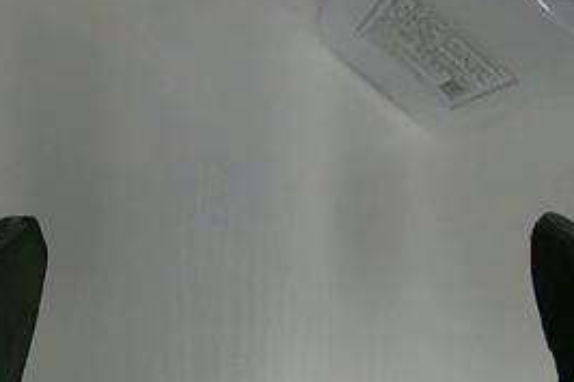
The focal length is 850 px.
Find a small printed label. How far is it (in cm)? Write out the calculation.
Location: (404, 24)
Edge pixels: (378, 4), (483, 93)
Size in the image = sqrt((483 - 378)^2 + (93 - 4)^2) = 138 px
True size: about 4.4 cm
Distance = focal length * true size / size in the image = 850 * 4.4 / 138 = 27.1 cm
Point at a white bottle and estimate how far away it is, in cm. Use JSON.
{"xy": [462, 20], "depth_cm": 23.5}
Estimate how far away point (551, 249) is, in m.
0.14
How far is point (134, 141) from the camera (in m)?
0.35
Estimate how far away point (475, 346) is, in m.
0.35
